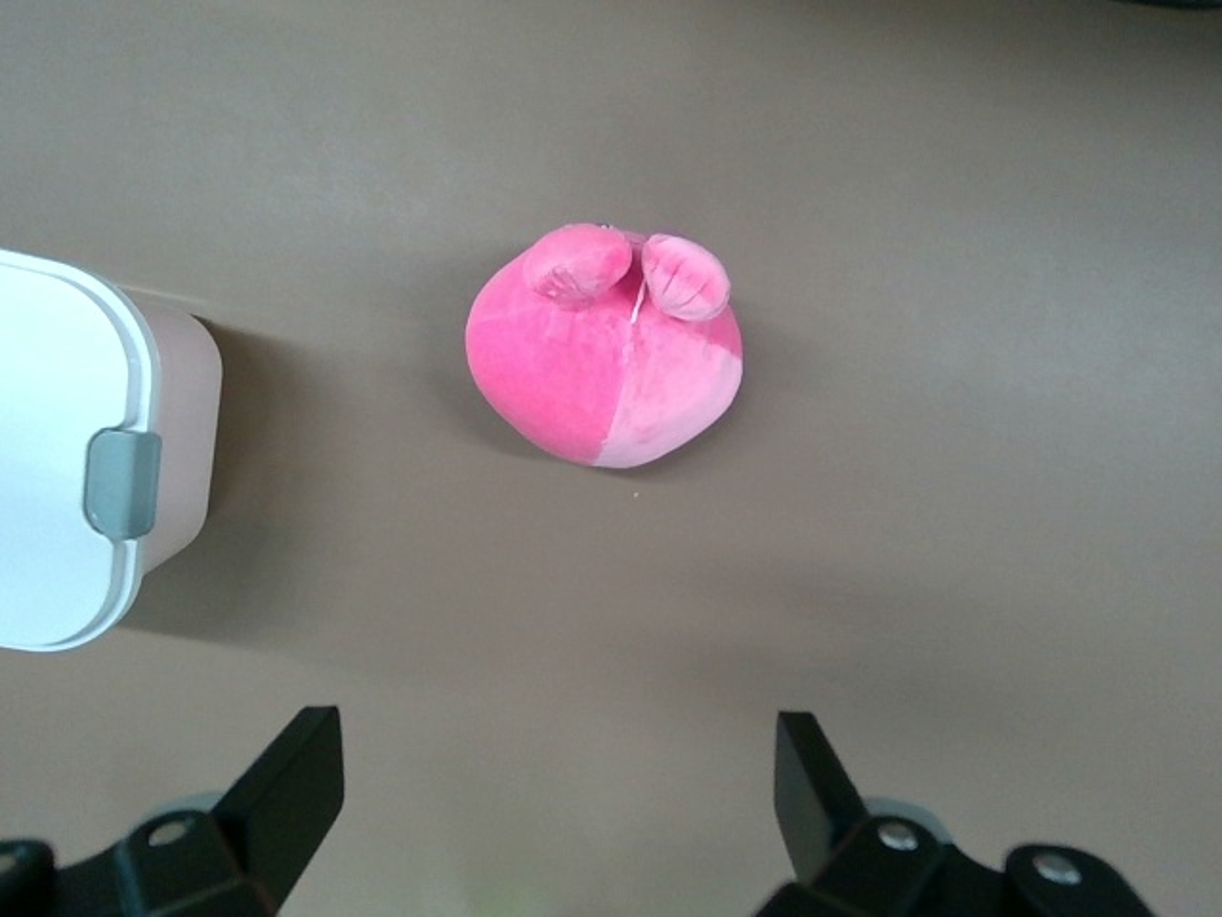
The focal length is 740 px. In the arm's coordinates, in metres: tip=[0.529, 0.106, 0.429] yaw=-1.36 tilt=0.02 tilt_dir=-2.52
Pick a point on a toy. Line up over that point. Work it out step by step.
Toy: at (604, 342)
Where the gripper would land: (592, 464)
Error right in the picture ≈ 0.010 m
Error up in the picture ≈ 0.092 m
Picture right, in the arm's axes = (cos(yaw), sin(yaw)) = (cos(-1.36), sin(-1.36)) = (0.209, -0.978)
Picture up, in the arm's axes = (-sin(yaw), cos(yaw)) = (0.978, 0.209)
Move = error right × picture right + error up × picture up = 0.010 × (0.209, -0.978) + 0.092 × (0.978, 0.209) = (0.092, 0.009) m
Goal = tip + move = (0.529, 0.106) + (0.092, 0.009) = (0.621, 0.115) m
Distance to move = √(0.092² + 0.009²) = 0.092 m
Lined up to begin with (within 0.02 m)? 0.092 ≥ 0.02, so no
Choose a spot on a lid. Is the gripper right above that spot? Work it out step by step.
Lid: at (79, 358)
Where the gripper would land: (592, 464)
Error right in the picture ≈ -0.291 m
Error up in the picture ≈ 0.087 m
Picture right, in the arm's axes = (cos(yaw), sin(yaw)) = (cos(-1.36), sin(-1.36)) = (0.209, -0.978)
Picture up, in the arm's axes = (-sin(yaw), cos(yaw)) = (0.978, 0.209)
Move = error right × picture right + error up × picture up = -0.291 × (0.209, -0.978) + 0.087 × (0.978, 0.209) = (0.024, 0.303) m
Goal = tip + move = (0.529, 0.106) + (0.024, 0.303) = (0.553, 0.409) m
Distance to move = √(0.024² + 0.303²) = 0.304 m
Lined up (within 0.02 m)? 0.304 ≥ 0.02, so no
